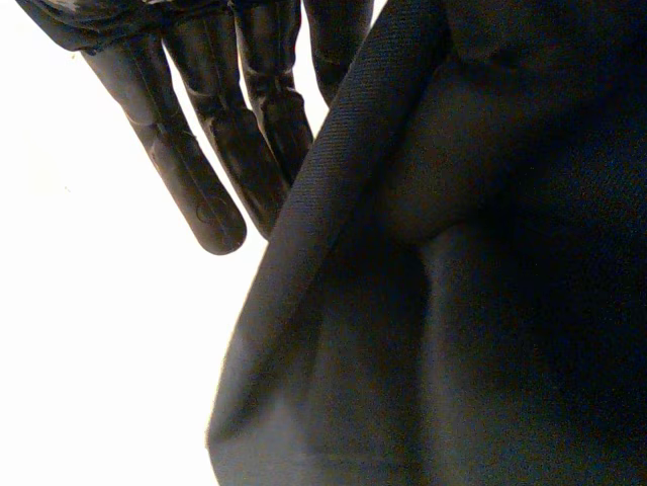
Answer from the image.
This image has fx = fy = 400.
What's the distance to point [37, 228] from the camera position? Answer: Depth: 48.2 cm.
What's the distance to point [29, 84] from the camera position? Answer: Depth: 47.3 cm.
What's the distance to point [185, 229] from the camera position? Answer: Depth: 52.5 cm.
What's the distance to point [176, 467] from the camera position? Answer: Depth: 53.0 cm.
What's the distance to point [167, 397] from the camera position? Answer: Depth: 52.6 cm.
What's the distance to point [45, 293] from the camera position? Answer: Depth: 48.7 cm.
